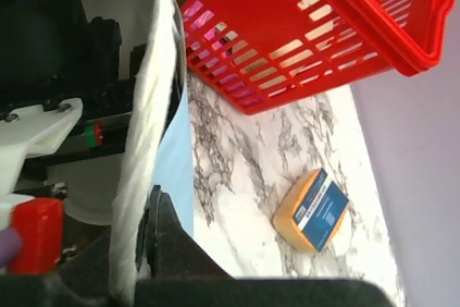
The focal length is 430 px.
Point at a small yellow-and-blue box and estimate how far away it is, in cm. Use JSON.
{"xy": [308, 219], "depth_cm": 52.8}
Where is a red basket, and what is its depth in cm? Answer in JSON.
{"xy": [269, 47], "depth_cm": 43.9}
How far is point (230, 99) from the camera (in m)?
0.547
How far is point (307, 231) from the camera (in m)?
0.522
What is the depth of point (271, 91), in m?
0.494
